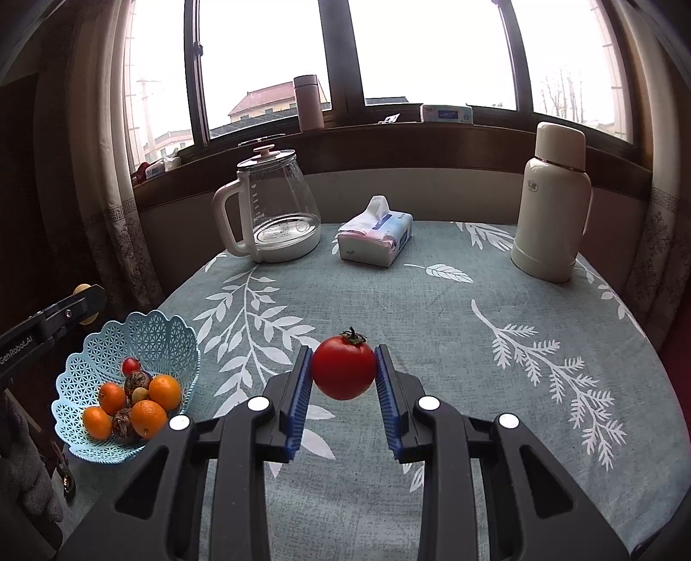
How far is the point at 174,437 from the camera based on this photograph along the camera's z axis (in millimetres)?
55

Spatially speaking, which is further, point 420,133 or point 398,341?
point 420,133

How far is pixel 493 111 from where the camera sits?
0.57 meters

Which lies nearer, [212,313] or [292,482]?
[292,482]

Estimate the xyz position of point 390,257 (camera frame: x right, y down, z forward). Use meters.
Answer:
(0.069, -0.036, 0.410)

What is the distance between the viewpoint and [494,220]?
2.011 feet

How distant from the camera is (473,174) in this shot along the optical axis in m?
0.57

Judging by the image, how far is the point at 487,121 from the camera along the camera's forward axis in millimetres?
590

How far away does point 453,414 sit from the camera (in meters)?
0.07

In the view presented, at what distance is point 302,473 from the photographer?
0.17 m

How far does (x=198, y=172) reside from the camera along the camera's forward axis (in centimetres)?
70.0

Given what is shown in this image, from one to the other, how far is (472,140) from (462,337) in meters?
0.51

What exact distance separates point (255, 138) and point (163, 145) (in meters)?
0.46

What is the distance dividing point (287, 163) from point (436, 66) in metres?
0.59

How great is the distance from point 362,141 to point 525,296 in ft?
1.66

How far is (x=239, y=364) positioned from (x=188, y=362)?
0.06m

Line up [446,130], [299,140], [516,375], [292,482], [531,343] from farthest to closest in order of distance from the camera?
1. [299,140]
2. [446,130]
3. [531,343]
4. [516,375]
5. [292,482]

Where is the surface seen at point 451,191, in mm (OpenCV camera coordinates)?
(265, -224, 607)

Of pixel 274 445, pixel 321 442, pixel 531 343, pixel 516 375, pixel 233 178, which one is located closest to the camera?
pixel 274 445

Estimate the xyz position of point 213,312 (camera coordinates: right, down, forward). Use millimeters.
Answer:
(-192, 46, 353)

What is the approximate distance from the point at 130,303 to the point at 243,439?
124.3cm

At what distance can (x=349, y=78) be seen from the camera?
0.62 m

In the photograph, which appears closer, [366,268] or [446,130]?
[366,268]
